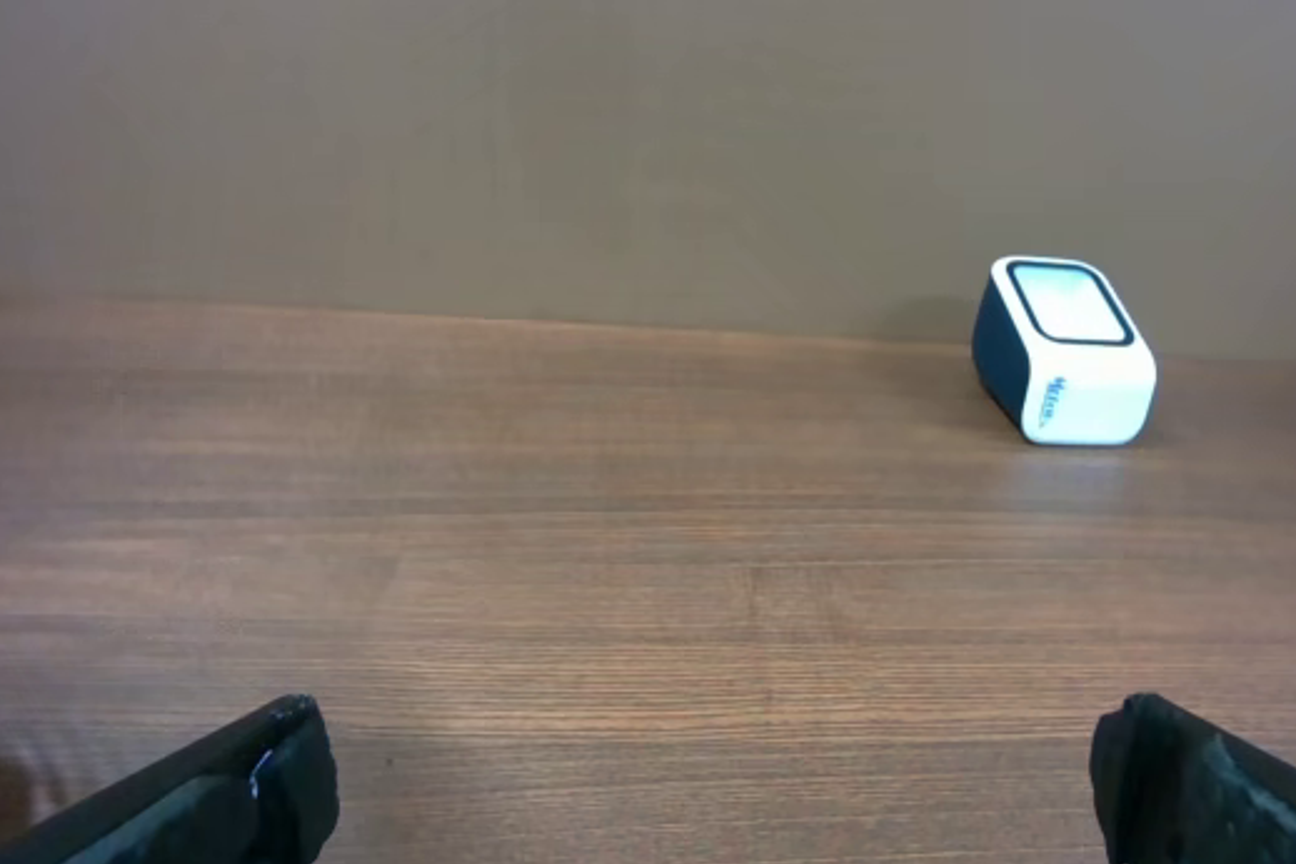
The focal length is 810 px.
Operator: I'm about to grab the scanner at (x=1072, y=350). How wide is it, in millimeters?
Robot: The scanner at (x=1072, y=350): about 116 mm.
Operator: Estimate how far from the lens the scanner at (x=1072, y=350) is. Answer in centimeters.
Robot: 50.7 cm or so.
